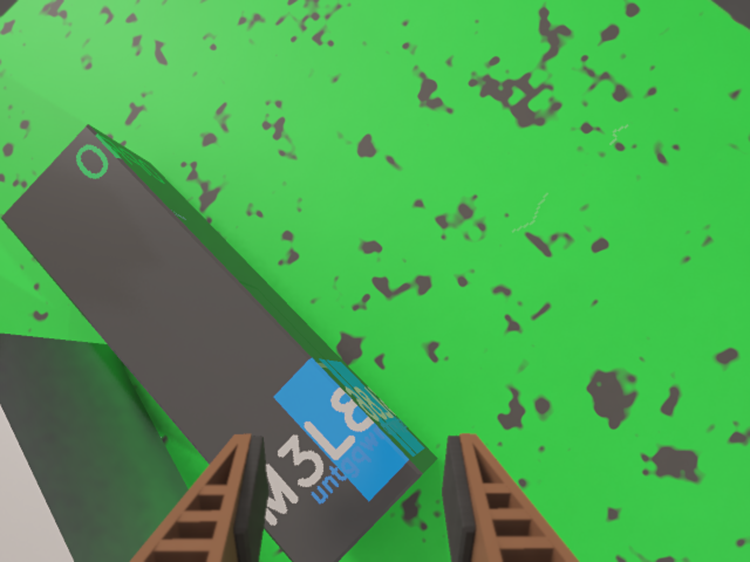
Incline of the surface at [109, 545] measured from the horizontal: 90°
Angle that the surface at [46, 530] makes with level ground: 0°
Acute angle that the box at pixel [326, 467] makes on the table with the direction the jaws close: 45°
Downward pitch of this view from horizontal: 75°
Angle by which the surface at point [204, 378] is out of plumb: 90°
